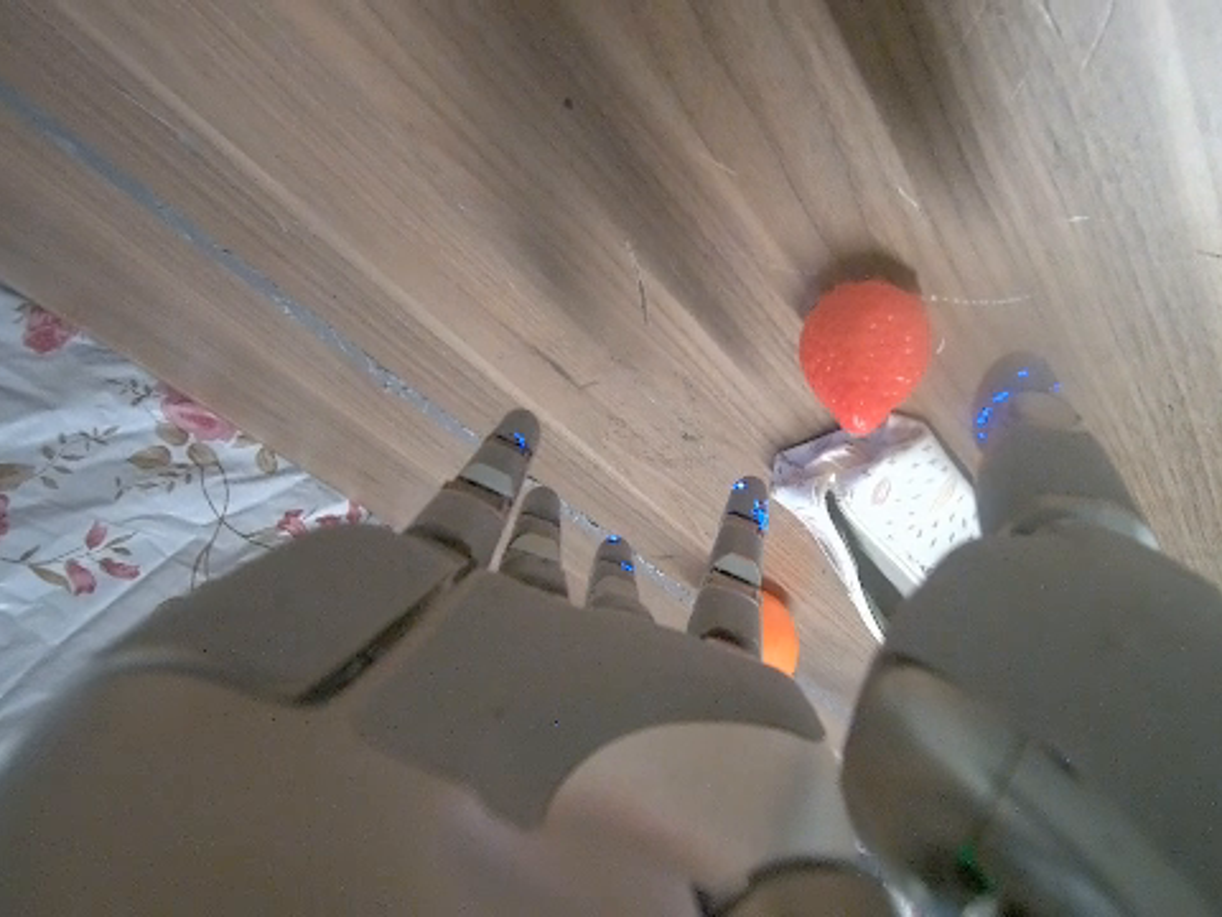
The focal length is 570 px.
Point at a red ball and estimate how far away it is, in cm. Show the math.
Location: (866, 332)
Edges: (819, 301), (910, 393)
Size in the image = sqrt((910 - 819)^2 + (393 - 301)^2) = 129 px
True size ≈ 3.9 cm
Depth = focal length * true size / size in the image = 570 * 3.9 / 129 = 17.2 cm
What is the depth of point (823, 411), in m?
0.25
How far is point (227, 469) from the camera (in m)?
0.49
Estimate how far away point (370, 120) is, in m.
0.20
